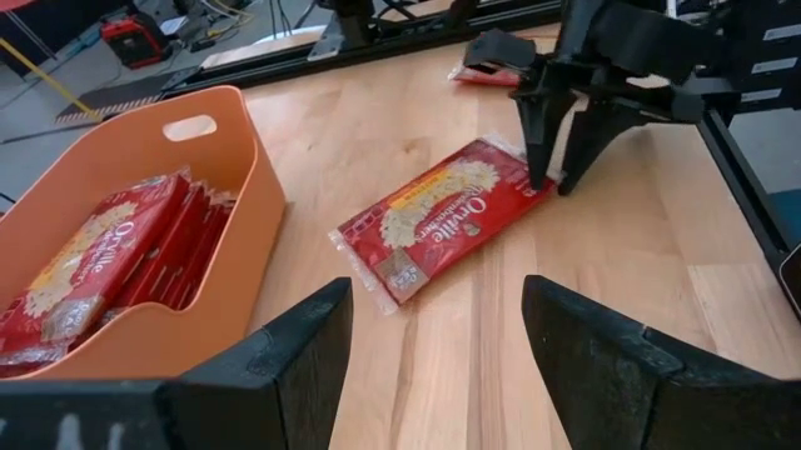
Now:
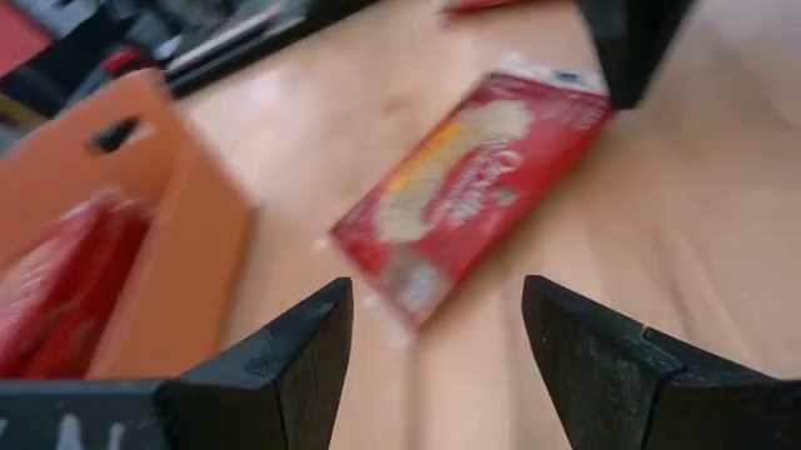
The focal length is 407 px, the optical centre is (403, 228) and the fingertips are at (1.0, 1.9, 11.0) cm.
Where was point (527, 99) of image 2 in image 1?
[498, 164]
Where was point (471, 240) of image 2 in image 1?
[443, 254]
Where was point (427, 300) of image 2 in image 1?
[408, 287]
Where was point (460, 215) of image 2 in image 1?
[440, 235]
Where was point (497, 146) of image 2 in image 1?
[472, 194]
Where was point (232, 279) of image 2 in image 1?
[266, 256]
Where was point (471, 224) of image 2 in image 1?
[445, 243]
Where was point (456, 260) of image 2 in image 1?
[431, 265]
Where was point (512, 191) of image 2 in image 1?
[475, 227]
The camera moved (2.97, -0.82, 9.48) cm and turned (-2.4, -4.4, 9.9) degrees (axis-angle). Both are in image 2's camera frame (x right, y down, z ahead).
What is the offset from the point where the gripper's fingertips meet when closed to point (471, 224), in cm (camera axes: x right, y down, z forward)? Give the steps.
Match in image 1: (445, 243)
Lens distortion: small
Without the rotation = (445, 243) rotated by (2.4, 4.4, -9.9) degrees = (477, 216)
Parallax in y = 216 - 224 = -8 px, too small to triangulate
Depth ≈ 20.0 cm
Right of the camera = (x - centre x) * depth / focal length = (471 - 403) * 20.0 / 407 = 3.3 cm
Down from the camera = (y - centre y) * depth / focal length = (224 - 228) * 20.0 / 407 = -0.2 cm
From the fingertips = (right, down, depth) - fingertips = (3.3, -0.2, 20.0) - (1.0, 1.9, 11.0) = (2.3, -2.1, 9.0) cm
Between the fingers? no
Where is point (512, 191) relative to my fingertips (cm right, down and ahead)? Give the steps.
Match in image 1: (475, 227)
Lens distortion: small
Without the rotation = (475, 227) rotated by (2.4, 4.4, -9.9) degrees = (505, 195)
Parallax in x = 505 - 512 = -7 px, too small to triangulate
Depth ≈ 19.9 cm
Right of the camera = (x - centre x) * depth / focal length = (512 - 403) * 19.9 / 407 = 5.3 cm
Down from the camera = (y - centre y) * depth / focal length = (191 - 228) * 19.9 / 407 = -1.8 cm
From the fingertips = (right, down, depth) - fingertips = (5.3, -1.8, 19.9) - (1.0, 1.9, 11.0) = (4.3, -3.7, 8.9) cm
Between the fingers? no
